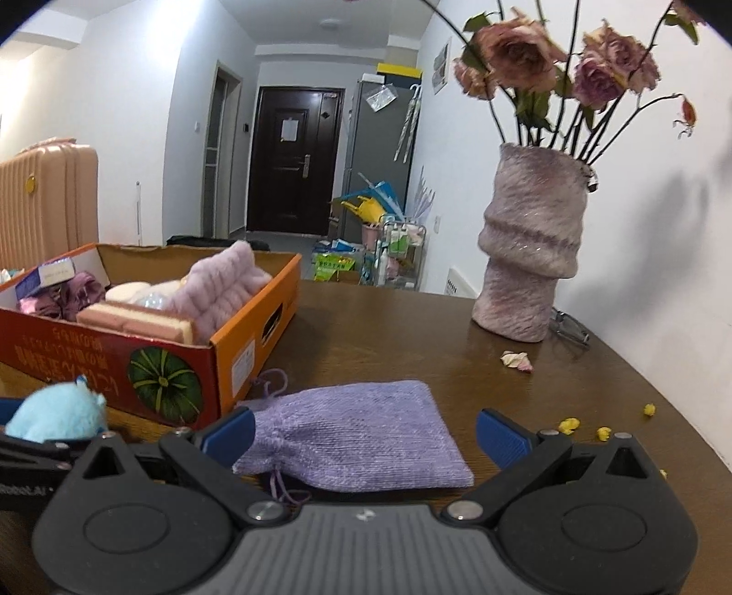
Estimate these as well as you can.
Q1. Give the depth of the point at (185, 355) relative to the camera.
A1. Close to 17.4 centimetres.

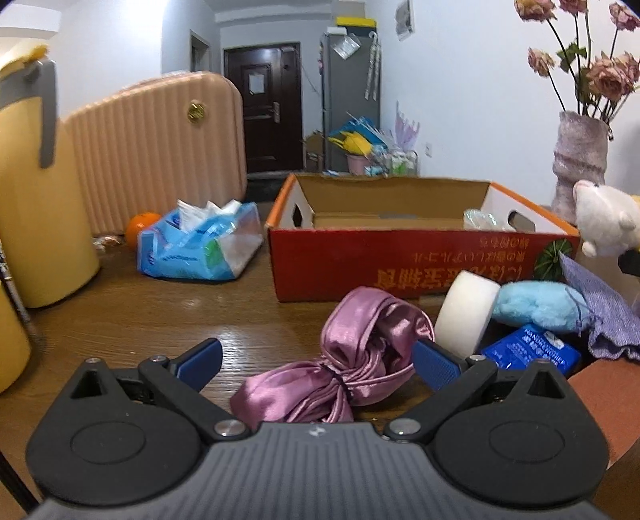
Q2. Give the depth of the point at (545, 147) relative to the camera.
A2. Close to 73.6 centimetres.

